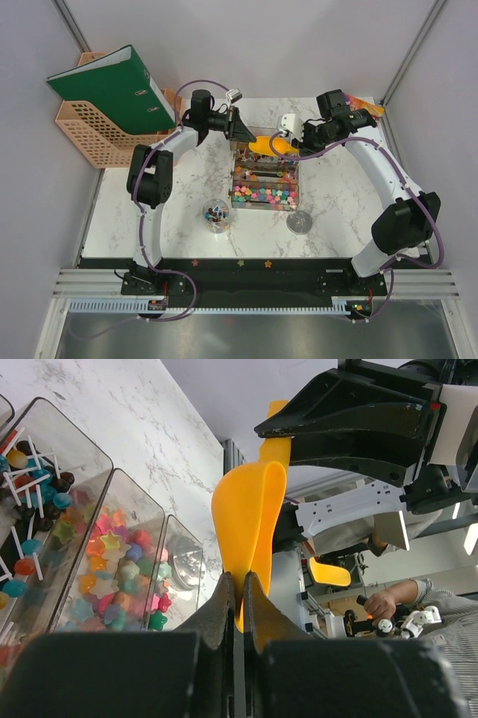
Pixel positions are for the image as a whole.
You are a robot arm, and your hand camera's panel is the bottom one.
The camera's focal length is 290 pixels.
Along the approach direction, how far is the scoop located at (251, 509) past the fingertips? 0.035 m
